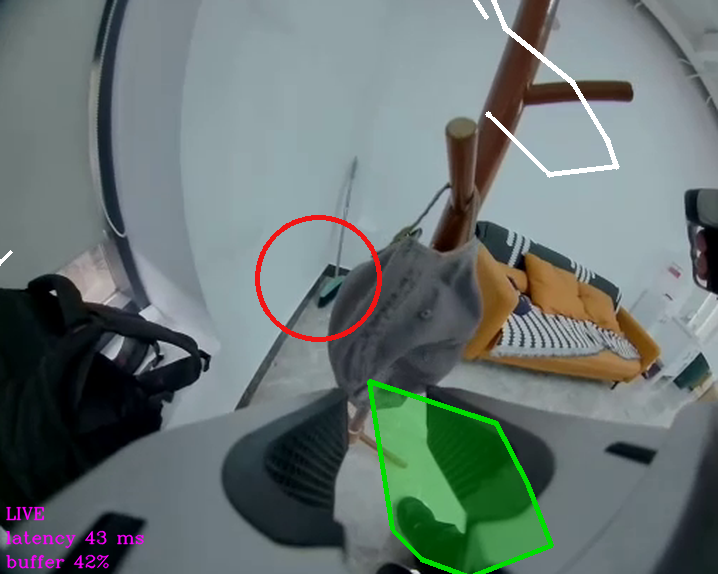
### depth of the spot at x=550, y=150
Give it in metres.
approx. 0.778 m

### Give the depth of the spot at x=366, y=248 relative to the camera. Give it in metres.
approx. 1.278 m

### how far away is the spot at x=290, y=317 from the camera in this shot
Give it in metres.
approx. 0.960 m

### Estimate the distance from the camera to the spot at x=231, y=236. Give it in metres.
approx. 0.433 m

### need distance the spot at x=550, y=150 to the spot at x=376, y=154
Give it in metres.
approx. 0.984 m

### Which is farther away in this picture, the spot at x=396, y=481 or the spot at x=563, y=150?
the spot at x=563, y=150

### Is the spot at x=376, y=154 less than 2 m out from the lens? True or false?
true

